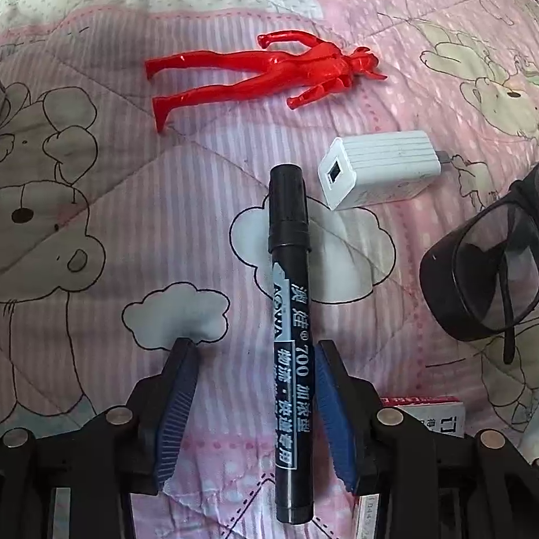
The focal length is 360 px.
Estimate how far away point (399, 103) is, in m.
0.169
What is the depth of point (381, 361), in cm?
13.0
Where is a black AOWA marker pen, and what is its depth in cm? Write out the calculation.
Pixel: (288, 233)
Edge pixels: (273, 344), (312, 343)
Span in the image = sqrt((312 - 273)**2 + (344 - 343)**2) = 39 px
Actual span ~ 1.3 cm
Depth = focal length * actual span / span in the image = 360 * 1.3 / 39 = 12.0 cm
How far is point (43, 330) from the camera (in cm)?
11.7
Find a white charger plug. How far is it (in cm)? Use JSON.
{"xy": [368, 168], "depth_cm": 12.3}
